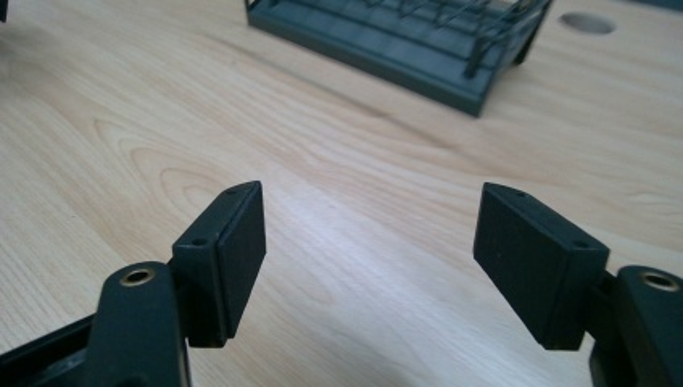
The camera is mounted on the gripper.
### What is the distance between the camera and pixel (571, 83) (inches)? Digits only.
10.6

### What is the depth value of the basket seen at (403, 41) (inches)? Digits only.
10.3

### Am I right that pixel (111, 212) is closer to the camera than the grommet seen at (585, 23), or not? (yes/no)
Yes

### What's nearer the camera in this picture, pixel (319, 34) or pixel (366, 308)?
pixel (366, 308)

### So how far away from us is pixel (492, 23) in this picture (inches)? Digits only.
9.3

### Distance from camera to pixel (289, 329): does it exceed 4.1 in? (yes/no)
Yes

